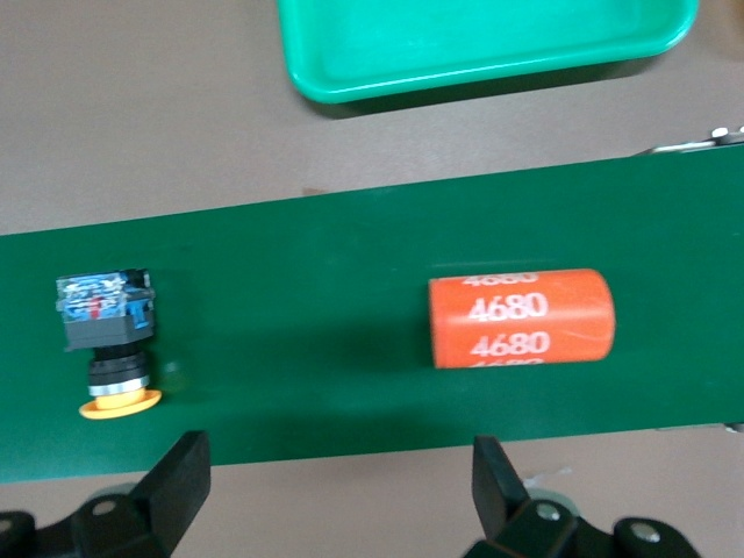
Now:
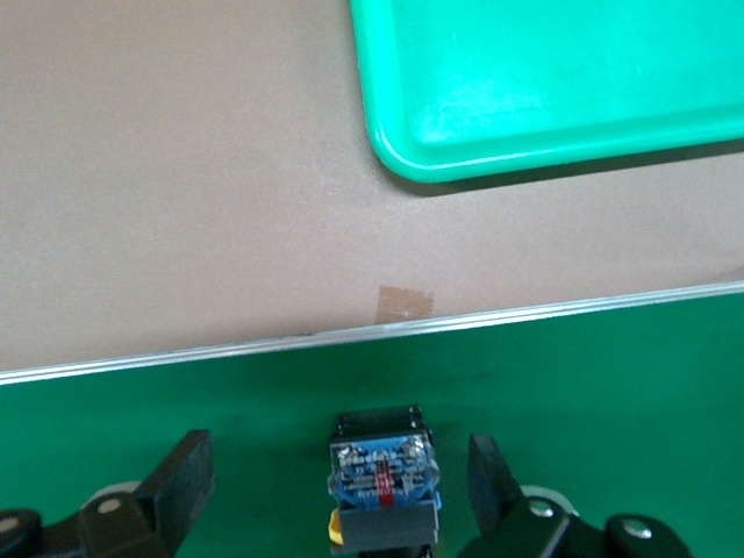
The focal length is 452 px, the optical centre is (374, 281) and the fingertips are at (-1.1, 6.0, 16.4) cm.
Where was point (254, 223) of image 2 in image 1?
[203, 139]
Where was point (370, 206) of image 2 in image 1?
[293, 126]
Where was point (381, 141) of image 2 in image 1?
[295, 71]
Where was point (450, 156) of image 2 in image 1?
[351, 83]
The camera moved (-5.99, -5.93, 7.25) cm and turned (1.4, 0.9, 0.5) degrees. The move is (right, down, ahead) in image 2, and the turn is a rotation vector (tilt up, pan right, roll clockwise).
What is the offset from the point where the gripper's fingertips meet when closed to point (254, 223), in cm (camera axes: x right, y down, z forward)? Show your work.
Same point in image 1: (203, 139)
Lens distortion: small
Corrected for the turn = (203, 139) rotated by (-1.4, -0.9, -0.5) degrees = (195, 152)
Shift in y = 152 - 223 = -71 px
Pixels from centre = 152 - 281 = -129 px
Depth = (focal length * move down - pixels from centre * move ahead) / shift = (452 * (-5.93) - (-129) * 7.25) / (-71) = (-2680.36 - (-935.25)) / (-71) = -1745.11 / (-71) = 24.6 cm
Right of the camera = (x - centre x) * depth / focal length = (254 - 374) * 24.6 / 452 = -6.5 cm
Down from the camera = (y - centre y) * depth / focal length = (223 - 281) * 24.6 / 452 = -3.2 cm
Offset = (right, down, depth) - fingertips = (-6.5, -3.2, 24.6) - (-1.1, 6.0, 16.4) = (-5.4, -9.2, 8.2) cm
Between the fingers? no
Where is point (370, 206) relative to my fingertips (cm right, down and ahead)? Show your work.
Same point in image 1: (293, 126)
Lens distortion: small
Corrected for the turn = (293, 126) rotated by (-1.4, -0.9, -0.5) degrees = (285, 139)
Shift in x = 285 - 370 = -85 px
Pixels from centre = 285 - 374 = -89 px
Depth = (focal length * move right - pixels from centre * move ahead) / shift = (452 * (-5.99) - (-89) * 7.25) / (-85) = (-2707.48 - (-645.25)) / (-85) = -2062.23 / (-85) = 24.3 cm
Right of the camera = (x - centre x) * depth / focal length = (370 - 374) * 24.3 / 452 = -0.2 cm
Down from the camera = (y - centre y) * depth / focal length = (206 - 281) * 24.3 / 452 = -4.0 cm
Offset = (right, down, depth) - fingertips = (-0.2, -4.0, 24.3) - (-1.1, 6.0, 16.4) = (0.9, -10.0, 7.9) cm
Between the fingers? no
